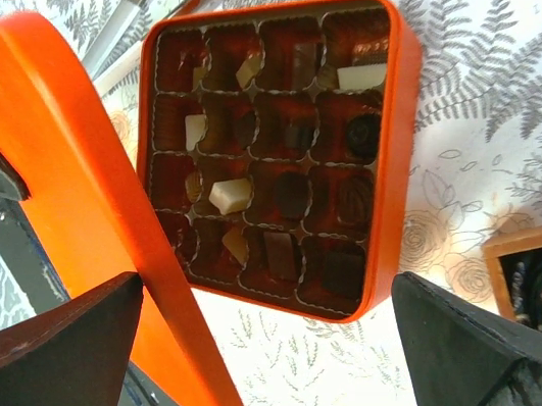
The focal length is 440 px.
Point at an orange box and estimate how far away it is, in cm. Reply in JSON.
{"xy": [209, 50], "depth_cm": 30.4}
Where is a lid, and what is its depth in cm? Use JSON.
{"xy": [11, 67], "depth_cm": 11.8}
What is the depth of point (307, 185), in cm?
27.3
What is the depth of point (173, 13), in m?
0.37
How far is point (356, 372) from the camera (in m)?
0.31
